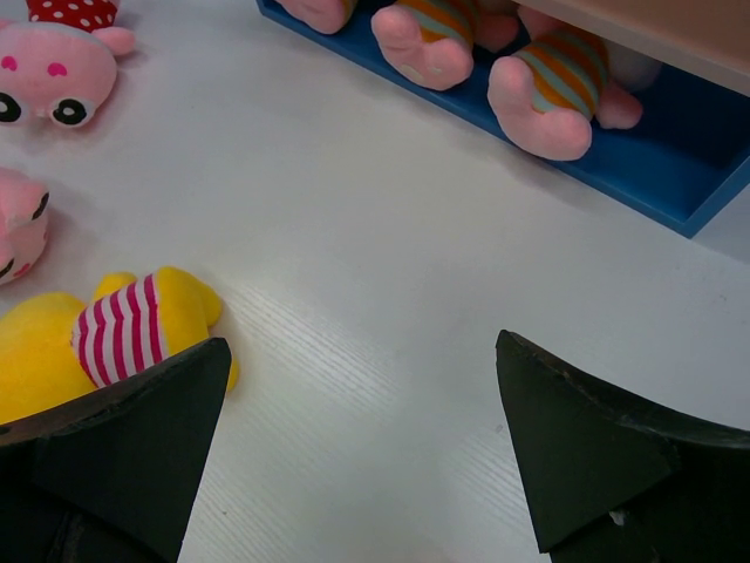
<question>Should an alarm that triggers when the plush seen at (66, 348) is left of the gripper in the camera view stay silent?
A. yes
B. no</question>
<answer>B.</answer>
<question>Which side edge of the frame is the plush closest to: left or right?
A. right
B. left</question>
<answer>B.</answer>
